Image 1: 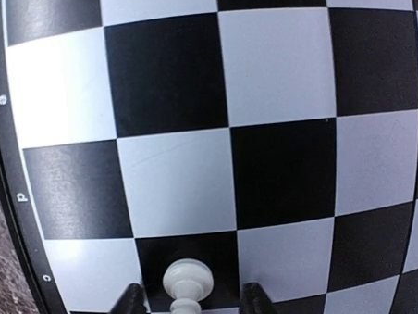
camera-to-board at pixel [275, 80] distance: 8 cm.
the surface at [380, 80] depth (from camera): 8 cm.
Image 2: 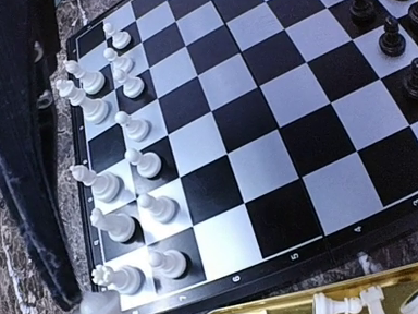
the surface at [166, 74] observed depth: 26 cm.
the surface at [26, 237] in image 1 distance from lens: 9 cm.
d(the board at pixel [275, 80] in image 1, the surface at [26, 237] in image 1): 9 cm.
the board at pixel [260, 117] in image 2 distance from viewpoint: 21 cm.
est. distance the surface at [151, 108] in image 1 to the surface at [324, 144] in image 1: 5 cm.
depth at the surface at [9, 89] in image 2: 7 cm.
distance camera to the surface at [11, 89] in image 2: 7 cm.
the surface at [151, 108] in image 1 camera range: 8 cm.
